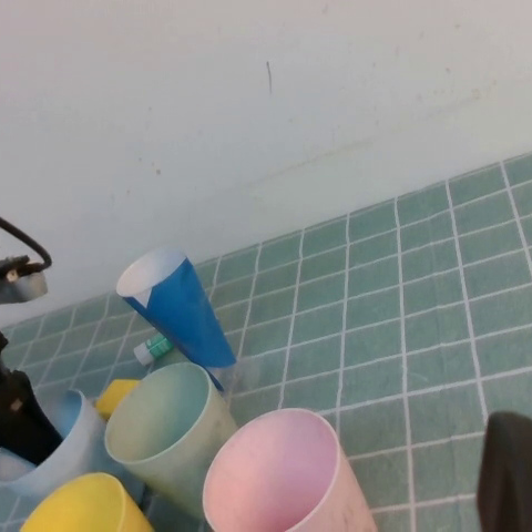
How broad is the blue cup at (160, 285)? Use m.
0.044
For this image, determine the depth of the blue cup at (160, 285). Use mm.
468
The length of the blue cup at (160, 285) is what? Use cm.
11.1
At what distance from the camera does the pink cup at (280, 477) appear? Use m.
0.390
